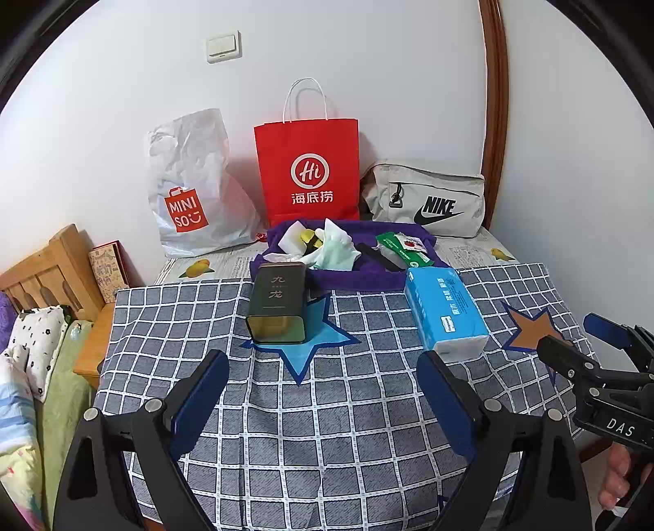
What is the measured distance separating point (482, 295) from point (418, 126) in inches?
20.10

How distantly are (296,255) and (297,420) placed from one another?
0.313 metres

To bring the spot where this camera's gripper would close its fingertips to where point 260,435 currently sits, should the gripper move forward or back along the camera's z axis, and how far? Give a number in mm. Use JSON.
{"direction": "forward", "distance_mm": 109}

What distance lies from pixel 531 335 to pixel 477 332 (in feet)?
0.546

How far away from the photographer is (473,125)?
1.902 feet

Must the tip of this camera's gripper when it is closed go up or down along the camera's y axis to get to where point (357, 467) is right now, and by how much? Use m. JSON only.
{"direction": "down", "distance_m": 0.163}

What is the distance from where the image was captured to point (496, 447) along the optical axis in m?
0.047

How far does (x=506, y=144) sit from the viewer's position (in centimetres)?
55.5

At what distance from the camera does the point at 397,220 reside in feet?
1.900

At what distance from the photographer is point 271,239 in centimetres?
53.1

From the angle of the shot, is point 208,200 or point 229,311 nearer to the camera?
point 229,311

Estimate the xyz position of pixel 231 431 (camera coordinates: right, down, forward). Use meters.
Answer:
(-0.109, 0.176, 0.248)

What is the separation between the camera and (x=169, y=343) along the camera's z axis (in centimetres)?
35.3

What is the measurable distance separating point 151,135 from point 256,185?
0.338 m

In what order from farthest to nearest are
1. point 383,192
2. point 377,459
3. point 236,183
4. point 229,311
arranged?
point 383,192
point 236,183
point 229,311
point 377,459

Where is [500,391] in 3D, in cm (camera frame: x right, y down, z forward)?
(23.7, 14.4, 24.8)

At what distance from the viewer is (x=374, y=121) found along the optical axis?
570 millimetres

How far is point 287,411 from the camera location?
0.276 m

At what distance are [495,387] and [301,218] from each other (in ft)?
1.750

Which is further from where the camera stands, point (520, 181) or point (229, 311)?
point (520, 181)

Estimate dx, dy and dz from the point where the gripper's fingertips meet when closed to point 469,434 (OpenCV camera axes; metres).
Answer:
(0.046, 0.012, -0.072)

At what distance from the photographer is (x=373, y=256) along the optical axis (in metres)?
0.512

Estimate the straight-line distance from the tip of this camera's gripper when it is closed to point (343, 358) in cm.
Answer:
21.9

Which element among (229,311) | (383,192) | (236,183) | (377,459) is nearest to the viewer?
(377,459)

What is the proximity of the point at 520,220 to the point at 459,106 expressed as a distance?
40.3 centimetres

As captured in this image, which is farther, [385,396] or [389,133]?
[389,133]

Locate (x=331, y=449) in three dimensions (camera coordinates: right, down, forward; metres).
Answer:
(0.010, 0.185, 0.236)
